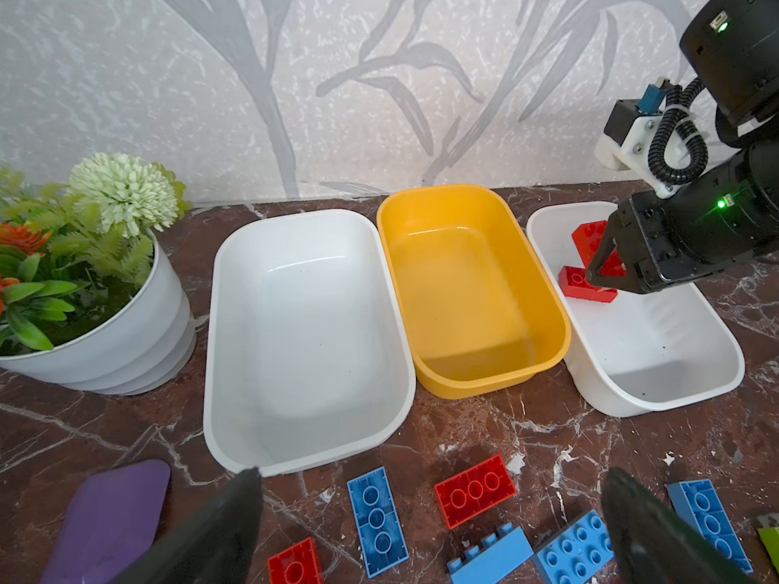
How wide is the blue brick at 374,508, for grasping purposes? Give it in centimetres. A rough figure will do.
~3 cm
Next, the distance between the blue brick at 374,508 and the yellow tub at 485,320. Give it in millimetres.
~213 mm
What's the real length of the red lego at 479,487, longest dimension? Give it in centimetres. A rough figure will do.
~6 cm
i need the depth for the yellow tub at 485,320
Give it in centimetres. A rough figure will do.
~40 cm
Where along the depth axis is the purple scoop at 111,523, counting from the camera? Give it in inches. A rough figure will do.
~10 in
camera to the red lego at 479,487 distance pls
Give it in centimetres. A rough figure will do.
~29 cm
